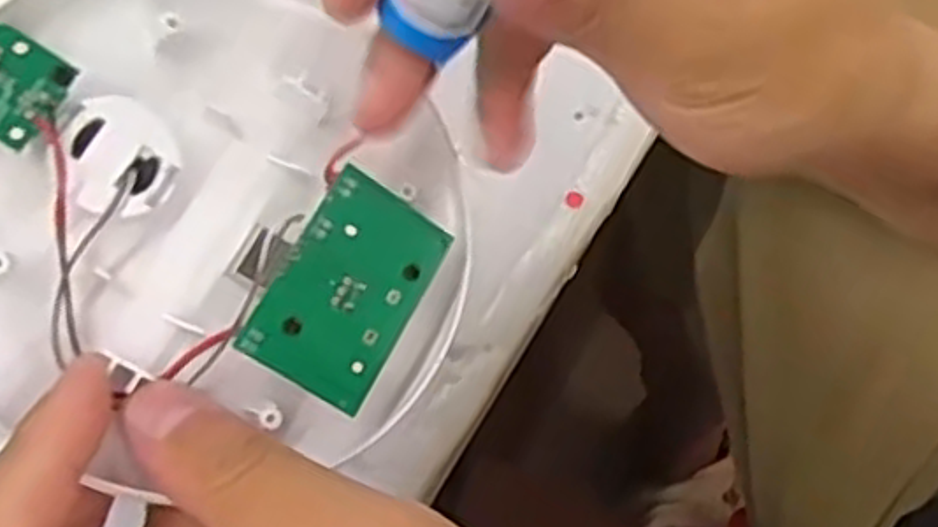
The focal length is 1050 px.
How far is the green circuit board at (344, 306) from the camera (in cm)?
21.9
